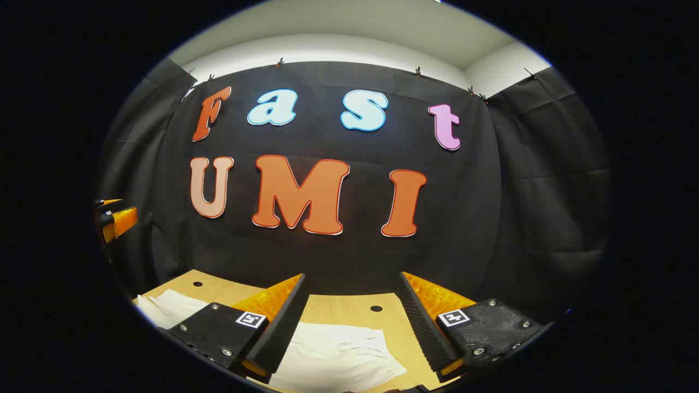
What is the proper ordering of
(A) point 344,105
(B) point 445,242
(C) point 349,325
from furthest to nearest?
(B) point 445,242 → (A) point 344,105 → (C) point 349,325

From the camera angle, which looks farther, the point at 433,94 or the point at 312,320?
the point at 433,94

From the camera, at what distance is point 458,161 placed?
69.4cm

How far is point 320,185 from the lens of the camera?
0.600 m

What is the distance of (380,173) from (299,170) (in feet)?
0.966

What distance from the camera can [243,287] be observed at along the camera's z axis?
602 millimetres

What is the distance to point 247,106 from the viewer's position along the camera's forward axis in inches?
21.15

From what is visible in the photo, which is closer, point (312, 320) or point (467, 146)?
point (312, 320)

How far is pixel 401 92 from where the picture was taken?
0.625 meters

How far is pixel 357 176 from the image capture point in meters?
0.620

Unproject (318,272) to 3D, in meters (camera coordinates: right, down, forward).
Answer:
(-0.133, 0.325, 0.641)

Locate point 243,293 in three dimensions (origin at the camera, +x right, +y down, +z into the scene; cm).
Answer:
(-47.5, 46.5, 55.4)

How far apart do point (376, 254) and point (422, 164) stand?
45.8 centimetres

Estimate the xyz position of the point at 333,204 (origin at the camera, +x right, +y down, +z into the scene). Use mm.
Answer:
(-61, 14, 613)

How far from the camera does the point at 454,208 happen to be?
700 millimetres

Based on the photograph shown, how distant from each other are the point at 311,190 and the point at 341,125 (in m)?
0.297

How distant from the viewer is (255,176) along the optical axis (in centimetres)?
56.9

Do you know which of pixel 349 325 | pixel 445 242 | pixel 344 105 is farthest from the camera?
pixel 445 242

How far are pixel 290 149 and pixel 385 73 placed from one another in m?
0.614

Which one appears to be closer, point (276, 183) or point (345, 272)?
point (276, 183)

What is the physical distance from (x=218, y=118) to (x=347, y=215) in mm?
752

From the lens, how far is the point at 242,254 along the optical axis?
585 millimetres

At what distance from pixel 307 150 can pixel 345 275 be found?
57.5cm
